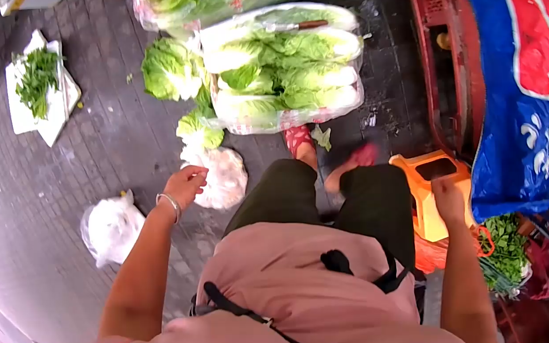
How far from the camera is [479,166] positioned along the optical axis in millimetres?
583

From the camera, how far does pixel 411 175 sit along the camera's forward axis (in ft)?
3.023

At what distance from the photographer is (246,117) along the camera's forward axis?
2.635 ft

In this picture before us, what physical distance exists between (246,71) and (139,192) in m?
0.783

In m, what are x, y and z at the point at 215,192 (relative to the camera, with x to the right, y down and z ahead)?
(-0.240, 0.082, 1.084)

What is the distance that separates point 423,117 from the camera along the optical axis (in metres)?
0.985

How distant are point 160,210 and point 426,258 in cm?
116.3

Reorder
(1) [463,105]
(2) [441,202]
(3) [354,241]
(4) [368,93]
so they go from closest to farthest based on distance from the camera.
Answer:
(3) [354,241]
(2) [441,202]
(1) [463,105]
(4) [368,93]

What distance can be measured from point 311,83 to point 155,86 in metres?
0.589

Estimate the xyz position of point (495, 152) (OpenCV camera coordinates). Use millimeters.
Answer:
(593, -74, 559)

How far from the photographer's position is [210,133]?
3.478ft

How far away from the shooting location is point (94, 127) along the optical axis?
1.072 m

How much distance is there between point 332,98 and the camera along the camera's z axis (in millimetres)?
811

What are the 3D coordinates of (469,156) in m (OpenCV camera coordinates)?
(0.618, -0.070, 0.709)

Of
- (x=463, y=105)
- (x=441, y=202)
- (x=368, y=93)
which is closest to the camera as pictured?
(x=441, y=202)

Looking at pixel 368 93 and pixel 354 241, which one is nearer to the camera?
pixel 354 241

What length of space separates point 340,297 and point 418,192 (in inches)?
29.77

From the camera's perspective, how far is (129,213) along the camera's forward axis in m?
1.168

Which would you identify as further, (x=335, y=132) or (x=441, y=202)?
(x=335, y=132)

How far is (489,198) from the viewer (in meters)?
0.560

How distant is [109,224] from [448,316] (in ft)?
4.127

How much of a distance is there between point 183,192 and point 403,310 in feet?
1.291

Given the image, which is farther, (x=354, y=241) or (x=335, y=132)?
(x=335, y=132)
